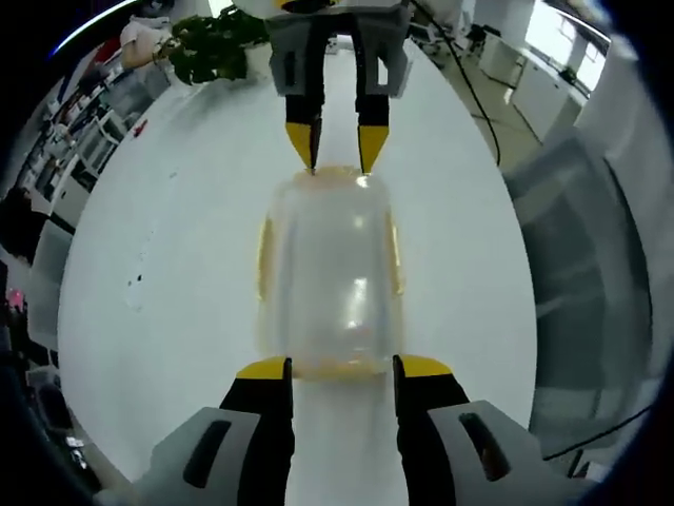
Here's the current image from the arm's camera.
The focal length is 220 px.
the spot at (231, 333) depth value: 22.0 cm
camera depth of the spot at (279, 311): 22.9 cm
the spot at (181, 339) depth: 21.6 cm
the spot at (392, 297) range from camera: 23.0 cm
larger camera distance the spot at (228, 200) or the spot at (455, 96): The spot at (455, 96)
